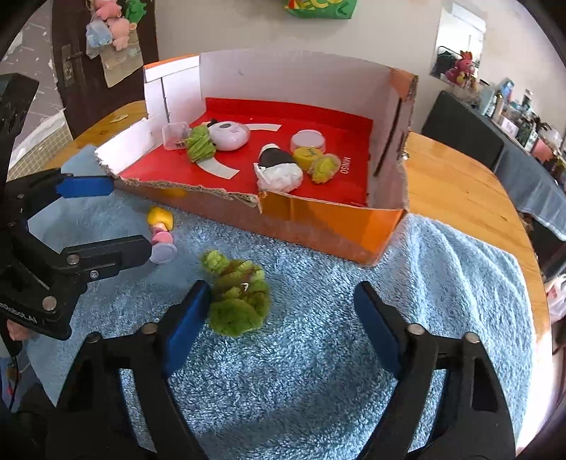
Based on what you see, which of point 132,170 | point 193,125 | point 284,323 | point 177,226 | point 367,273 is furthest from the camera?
point 193,125

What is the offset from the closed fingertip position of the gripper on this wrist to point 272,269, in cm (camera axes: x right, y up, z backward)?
(-0.6, 0.9, -0.8)

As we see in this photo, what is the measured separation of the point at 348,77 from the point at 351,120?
0.060m

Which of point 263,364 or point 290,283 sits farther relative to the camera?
point 290,283

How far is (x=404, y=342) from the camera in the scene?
0.062 metres

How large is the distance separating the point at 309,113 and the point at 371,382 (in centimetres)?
29.8

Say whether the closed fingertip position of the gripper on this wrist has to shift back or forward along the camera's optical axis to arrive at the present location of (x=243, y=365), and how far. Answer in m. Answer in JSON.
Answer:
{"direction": "back", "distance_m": 0.031}

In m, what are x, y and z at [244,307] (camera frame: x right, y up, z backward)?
(-0.017, -0.039, -0.097)

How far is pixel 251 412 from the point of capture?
8.0 centimetres

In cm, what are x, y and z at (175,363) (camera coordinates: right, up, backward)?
(-3.8, -5.0, -6.1)

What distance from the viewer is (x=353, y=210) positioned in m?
0.099

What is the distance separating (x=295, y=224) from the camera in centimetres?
12.3

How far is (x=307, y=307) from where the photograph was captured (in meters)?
0.121

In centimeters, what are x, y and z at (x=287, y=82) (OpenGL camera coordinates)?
(0.8, 19.2, -24.8)

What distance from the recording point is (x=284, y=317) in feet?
0.383

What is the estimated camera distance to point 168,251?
131 mm

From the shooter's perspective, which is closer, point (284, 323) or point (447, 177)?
point (284, 323)

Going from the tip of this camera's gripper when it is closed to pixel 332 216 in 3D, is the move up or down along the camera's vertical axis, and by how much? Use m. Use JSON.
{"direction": "up", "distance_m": 0.041}

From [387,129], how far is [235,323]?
0.717 feet

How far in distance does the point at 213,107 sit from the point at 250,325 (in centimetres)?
32.5

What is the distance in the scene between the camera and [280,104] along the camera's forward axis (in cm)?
27.1

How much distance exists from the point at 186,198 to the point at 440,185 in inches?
11.13

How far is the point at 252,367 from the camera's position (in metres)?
0.098

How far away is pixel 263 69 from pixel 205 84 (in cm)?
9.9

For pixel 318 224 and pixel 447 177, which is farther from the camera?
pixel 447 177

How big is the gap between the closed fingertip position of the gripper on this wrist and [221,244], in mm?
53

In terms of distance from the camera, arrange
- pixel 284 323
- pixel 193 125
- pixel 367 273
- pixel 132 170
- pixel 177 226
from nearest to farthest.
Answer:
pixel 284 323 < pixel 367 273 < pixel 177 226 < pixel 132 170 < pixel 193 125
